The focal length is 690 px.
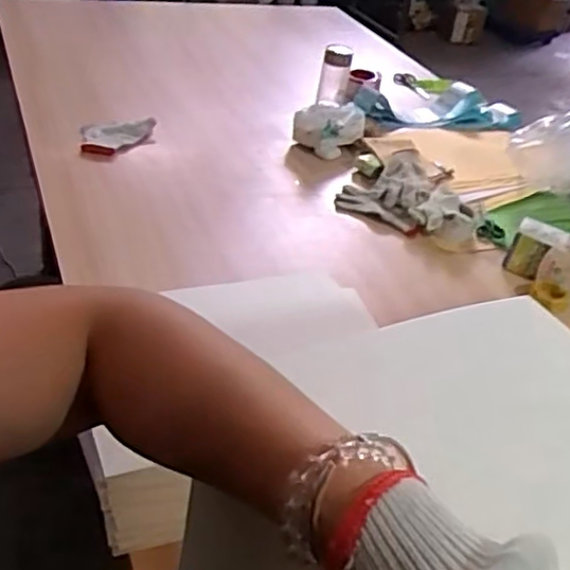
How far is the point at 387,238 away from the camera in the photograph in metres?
1.269

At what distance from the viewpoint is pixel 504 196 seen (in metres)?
1.416

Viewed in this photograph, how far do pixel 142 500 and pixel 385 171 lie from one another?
907 millimetres

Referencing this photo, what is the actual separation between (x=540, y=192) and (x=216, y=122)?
0.698m

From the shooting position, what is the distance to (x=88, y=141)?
137.9cm

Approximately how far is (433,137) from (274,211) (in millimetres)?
529

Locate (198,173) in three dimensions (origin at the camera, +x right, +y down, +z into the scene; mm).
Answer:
(-173, -224, 1371)

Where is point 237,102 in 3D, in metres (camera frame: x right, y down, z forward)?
(-0.110, -0.427, 1.593)

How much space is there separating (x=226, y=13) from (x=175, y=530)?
187.7 cm

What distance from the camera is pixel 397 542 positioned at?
0.852ft

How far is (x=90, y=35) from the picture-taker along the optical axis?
69.71 inches

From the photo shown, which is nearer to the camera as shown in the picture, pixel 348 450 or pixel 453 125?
pixel 348 450

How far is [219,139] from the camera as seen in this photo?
57.44 inches

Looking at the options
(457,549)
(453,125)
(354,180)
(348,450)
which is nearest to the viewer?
(457,549)

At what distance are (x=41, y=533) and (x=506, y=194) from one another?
3.972 ft

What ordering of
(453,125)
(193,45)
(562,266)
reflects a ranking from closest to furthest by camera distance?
(562,266) → (453,125) → (193,45)

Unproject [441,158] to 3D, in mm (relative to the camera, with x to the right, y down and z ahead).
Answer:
(336, -273, 1483)

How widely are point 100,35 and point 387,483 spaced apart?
1.784 m

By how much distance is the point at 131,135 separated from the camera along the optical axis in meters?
1.397

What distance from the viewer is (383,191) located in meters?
1.342

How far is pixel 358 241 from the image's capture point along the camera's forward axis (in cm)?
126.3

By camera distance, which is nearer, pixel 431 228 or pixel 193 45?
pixel 431 228

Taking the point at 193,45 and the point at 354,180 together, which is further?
the point at 193,45
